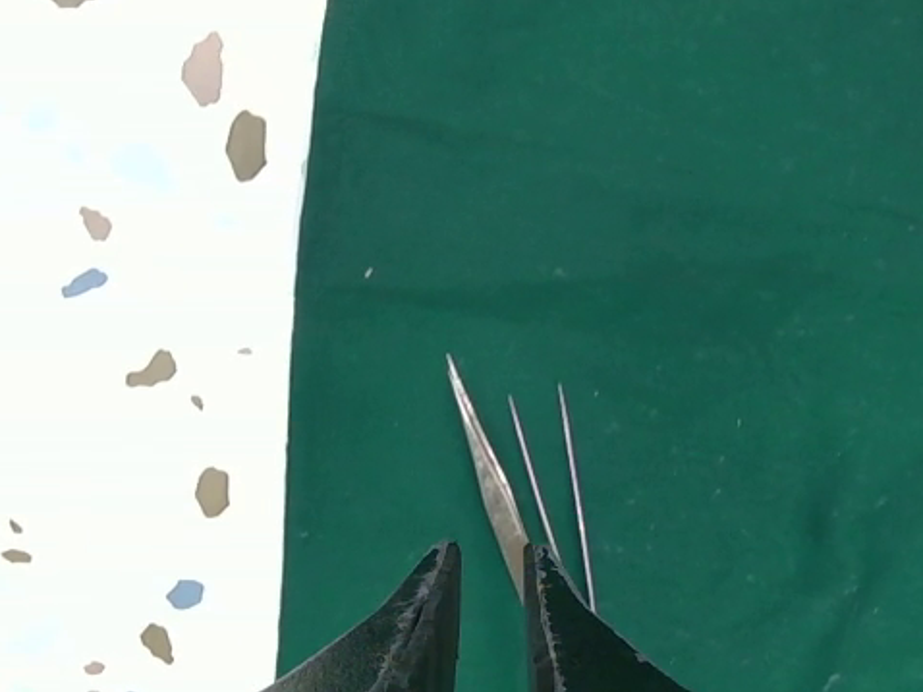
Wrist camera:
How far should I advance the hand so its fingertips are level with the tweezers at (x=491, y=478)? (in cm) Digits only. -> 8.6
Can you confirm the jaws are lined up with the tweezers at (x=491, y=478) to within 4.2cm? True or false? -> False
